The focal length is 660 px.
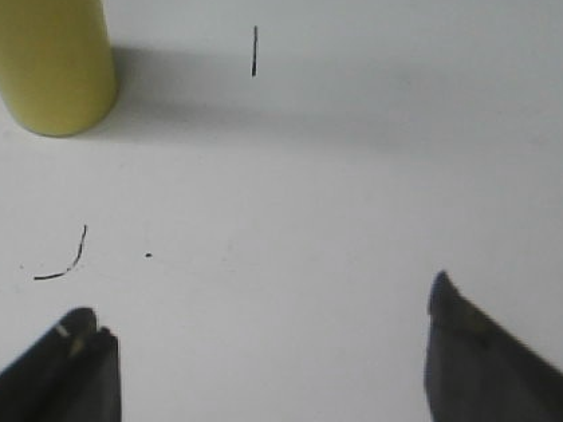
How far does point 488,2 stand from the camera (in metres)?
0.434

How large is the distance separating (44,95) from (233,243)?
0.398 ft

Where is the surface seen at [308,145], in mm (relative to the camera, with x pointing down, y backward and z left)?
(-38, -376, -16)

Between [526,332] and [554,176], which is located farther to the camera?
[554,176]

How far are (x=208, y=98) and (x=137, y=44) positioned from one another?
2.24 inches

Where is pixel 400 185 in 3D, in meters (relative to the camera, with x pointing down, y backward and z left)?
(-0.014, -0.371, -0.066)

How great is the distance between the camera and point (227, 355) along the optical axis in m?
0.322

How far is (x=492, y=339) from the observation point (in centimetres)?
9.7

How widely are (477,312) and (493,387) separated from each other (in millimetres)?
20

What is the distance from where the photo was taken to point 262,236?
35.0cm

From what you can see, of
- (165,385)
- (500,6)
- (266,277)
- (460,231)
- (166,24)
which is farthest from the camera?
(500,6)

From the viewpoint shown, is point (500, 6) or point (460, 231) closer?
point (460, 231)

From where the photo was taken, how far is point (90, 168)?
354mm

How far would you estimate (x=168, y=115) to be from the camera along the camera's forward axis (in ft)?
1.222

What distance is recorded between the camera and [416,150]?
381mm

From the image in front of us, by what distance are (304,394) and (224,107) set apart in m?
0.164

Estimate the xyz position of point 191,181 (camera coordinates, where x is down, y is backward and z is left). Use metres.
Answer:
(-0.016, -0.358, 0.049)

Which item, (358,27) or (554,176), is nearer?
(554,176)

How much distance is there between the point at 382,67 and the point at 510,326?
166 millimetres

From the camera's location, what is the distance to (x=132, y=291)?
1.084 ft

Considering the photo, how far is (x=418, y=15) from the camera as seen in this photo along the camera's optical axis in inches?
16.69

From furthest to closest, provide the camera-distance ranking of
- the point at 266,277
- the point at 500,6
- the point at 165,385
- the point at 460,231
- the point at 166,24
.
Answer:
the point at 500,6
the point at 166,24
the point at 460,231
the point at 266,277
the point at 165,385

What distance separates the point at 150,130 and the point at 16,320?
0.401ft
